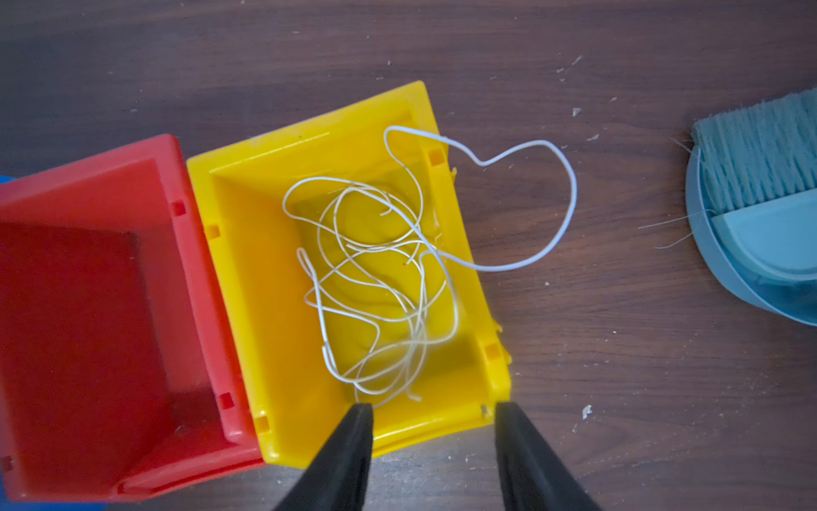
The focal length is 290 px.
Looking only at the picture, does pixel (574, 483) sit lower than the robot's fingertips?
Yes.
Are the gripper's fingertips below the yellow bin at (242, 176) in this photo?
Yes.
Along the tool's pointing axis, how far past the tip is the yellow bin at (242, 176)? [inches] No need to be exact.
About 3 inches.
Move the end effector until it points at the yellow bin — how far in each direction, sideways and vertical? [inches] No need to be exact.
Roughly 4 inches left and 2 inches up.
